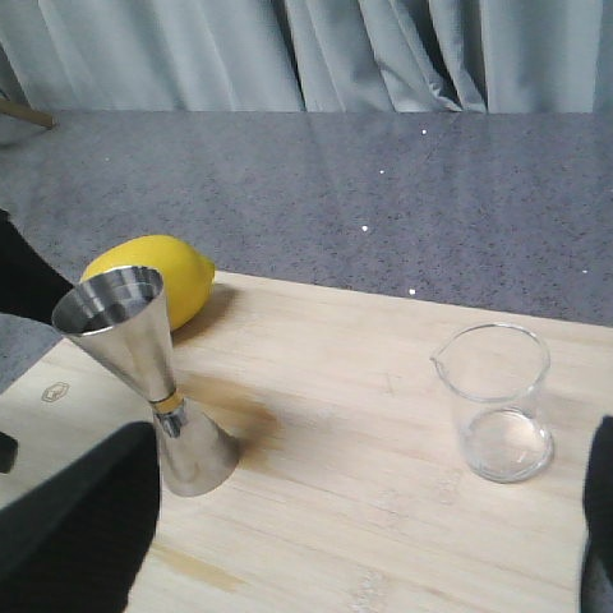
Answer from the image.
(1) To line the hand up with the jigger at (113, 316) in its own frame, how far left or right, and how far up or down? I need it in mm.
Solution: left 119, down 37
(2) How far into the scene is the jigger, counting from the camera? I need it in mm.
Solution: 280
